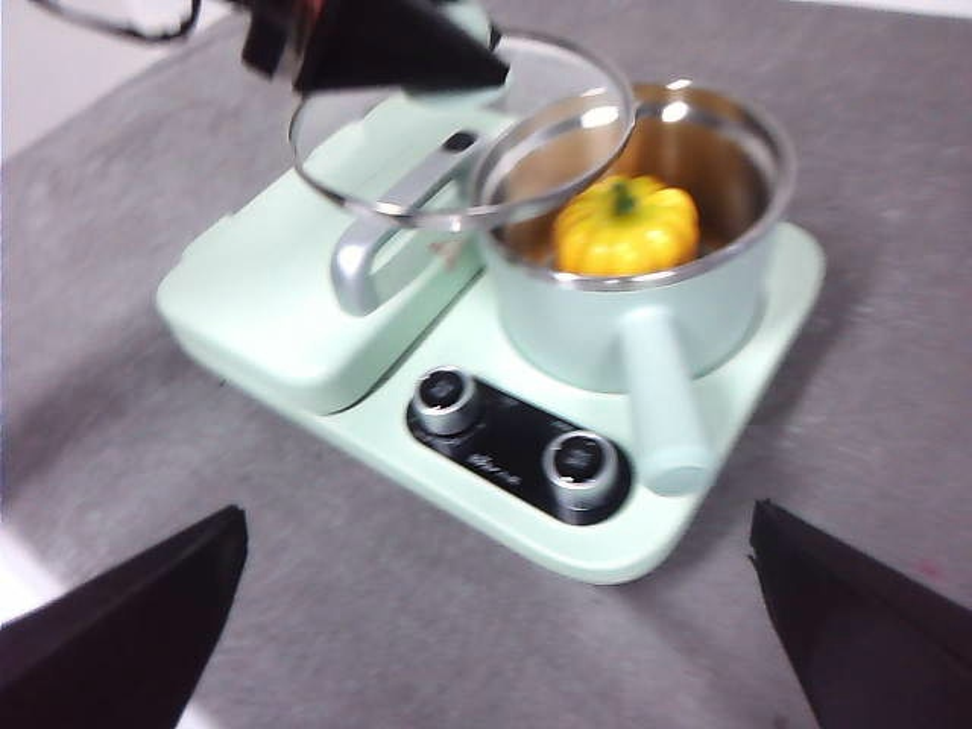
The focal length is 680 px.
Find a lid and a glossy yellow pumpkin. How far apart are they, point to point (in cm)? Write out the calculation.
Lid: at (494, 170), depth ≈ 36.8 cm
Glossy yellow pumpkin: at (629, 227), depth ≈ 36.7 cm
Offset across the image ≈ 7.8 cm
Depth offset = 36.8 - 36.7 = 0.1 cm
Total distance = √(offset across the image² + depth offset²) = √(7.8² + 0.1²) = 7.8 cm
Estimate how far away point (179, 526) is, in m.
0.423
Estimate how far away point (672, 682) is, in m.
0.324
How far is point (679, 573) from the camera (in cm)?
35.5
